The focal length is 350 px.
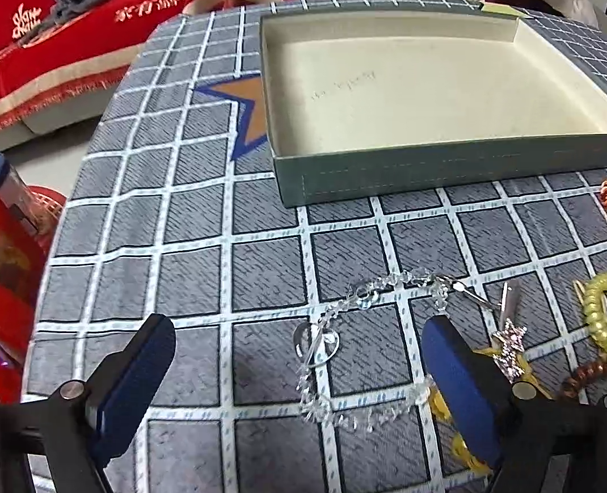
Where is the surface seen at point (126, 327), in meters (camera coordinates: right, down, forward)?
(-0.085, 0.040, 0.150)

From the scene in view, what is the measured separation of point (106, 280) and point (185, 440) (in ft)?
0.31

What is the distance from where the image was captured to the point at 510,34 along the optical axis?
0.953 feet

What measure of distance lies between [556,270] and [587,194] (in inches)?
3.05

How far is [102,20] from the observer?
2.455 ft

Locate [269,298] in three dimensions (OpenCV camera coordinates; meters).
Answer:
(-0.015, 0.023, 0.157)

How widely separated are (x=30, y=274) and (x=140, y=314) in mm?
360

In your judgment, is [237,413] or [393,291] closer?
[237,413]

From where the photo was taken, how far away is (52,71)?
0.78m

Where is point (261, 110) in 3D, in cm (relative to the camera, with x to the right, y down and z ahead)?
(-3.0, -9.6, 23.5)

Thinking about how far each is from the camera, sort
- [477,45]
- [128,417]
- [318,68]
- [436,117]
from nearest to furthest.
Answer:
[128,417], [436,117], [318,68], [477,45]

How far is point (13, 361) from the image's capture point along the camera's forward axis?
0.757 feet

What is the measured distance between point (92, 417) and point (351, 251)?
0.431 ft

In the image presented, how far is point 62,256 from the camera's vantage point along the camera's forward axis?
0.17m

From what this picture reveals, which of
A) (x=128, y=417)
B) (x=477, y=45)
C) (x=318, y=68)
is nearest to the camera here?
(x=128, y=417)

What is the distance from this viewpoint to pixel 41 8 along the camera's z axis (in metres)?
0.93

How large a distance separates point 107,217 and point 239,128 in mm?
105

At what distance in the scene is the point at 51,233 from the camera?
0.44 metres

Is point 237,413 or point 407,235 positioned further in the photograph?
point 407,235

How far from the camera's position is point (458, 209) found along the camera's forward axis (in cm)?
17.7

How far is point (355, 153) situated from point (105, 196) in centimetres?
15.8

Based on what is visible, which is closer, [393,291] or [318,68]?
[393,291]

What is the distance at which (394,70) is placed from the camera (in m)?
0.26
